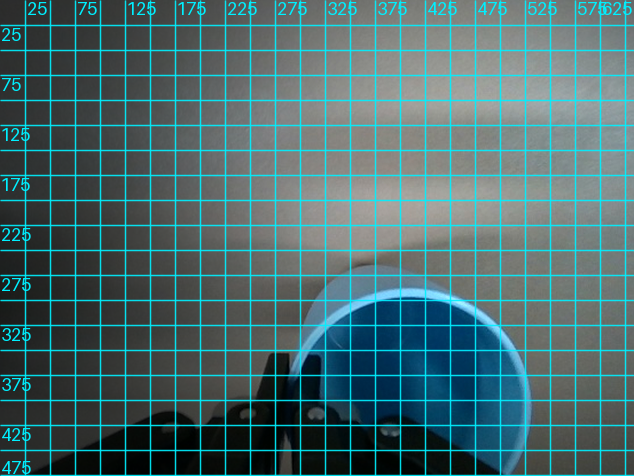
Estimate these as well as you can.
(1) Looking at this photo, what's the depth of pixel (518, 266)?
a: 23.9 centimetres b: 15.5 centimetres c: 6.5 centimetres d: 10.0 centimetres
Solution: a
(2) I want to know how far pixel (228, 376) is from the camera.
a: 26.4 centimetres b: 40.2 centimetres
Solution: a
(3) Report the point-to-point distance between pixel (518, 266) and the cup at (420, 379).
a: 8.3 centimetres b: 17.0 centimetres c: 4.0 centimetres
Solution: a
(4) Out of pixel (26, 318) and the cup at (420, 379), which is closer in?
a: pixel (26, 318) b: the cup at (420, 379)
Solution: b
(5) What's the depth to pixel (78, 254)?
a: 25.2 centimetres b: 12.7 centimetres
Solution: a
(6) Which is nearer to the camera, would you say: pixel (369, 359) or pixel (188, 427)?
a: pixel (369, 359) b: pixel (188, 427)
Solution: b
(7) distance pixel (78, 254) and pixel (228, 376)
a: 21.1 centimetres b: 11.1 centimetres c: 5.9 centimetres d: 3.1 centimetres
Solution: b
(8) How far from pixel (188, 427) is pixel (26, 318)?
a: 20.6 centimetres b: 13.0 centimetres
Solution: a
